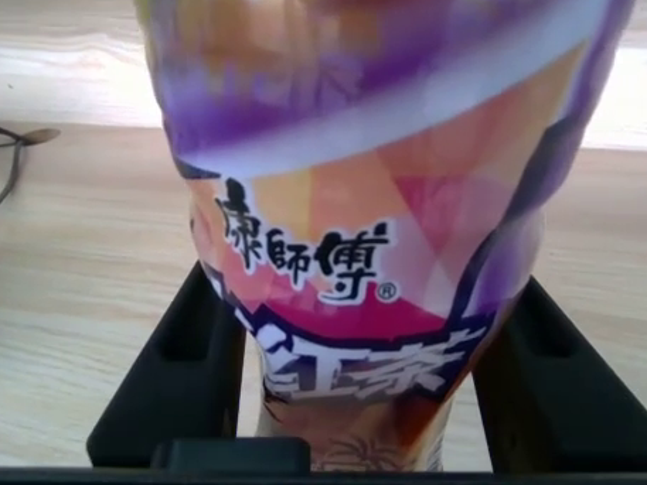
Question: Tell which is farther away: pixel (234,450) or pixel (4,403).
Answer: Pixel (4,403) is deeper.

Question: Identify whichever of pixel (626,229) and pixel (163,386) lies farther from the camera.
Answer: That would be pixel (626,229).

Question: Estimate the distance that separates pixel (166,374) and pixel (626,229). [millimetres]
Answer: Straight line: 335 millimeters.

Question: Please report the distance between the lens and pixel (166,374). [millimetres]
Answer: Estimated at 77 millimeters.

